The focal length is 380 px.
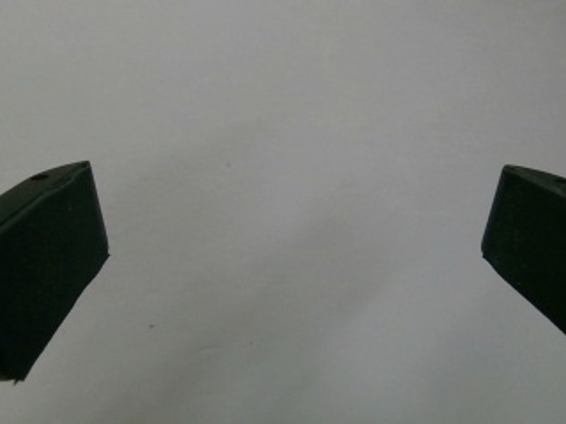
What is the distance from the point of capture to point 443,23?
0.27m

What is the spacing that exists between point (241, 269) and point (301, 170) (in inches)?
2.42

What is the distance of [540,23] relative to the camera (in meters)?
0.28

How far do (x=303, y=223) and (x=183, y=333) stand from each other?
0.07m

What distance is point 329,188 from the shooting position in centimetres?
19.2

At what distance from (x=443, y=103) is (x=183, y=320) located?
0.19 meters

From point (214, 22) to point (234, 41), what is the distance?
0.02 m

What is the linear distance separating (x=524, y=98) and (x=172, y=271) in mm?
232

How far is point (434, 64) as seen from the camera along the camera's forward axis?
248 millimetres

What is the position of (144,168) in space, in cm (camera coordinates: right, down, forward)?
(-6.8, -2.1, 18.6)

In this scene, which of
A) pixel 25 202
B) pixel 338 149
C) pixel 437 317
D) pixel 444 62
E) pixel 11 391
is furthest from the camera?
pixel 444 62

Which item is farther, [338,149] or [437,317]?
[338,149]

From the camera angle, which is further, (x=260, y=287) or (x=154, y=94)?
(x=154, y=94)

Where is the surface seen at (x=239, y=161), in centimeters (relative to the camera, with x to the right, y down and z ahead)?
(-2.2, -2.6, 19.4)

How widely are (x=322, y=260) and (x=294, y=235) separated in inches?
0.67

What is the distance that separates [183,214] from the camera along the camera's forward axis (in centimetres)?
17.6

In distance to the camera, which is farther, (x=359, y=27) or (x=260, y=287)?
(x=359, y=27)

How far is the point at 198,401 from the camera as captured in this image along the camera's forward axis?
5.43 inches

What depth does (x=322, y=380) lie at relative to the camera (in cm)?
14.6

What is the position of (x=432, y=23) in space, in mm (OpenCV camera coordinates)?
(104, -132, 269)

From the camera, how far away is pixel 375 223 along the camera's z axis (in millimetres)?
184

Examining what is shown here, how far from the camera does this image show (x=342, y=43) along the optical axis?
249mm

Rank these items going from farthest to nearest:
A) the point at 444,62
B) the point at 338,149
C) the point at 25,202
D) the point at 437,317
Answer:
the point at 444,62 → the point at 338,149 → the point at 437,317 → the point at 25,202
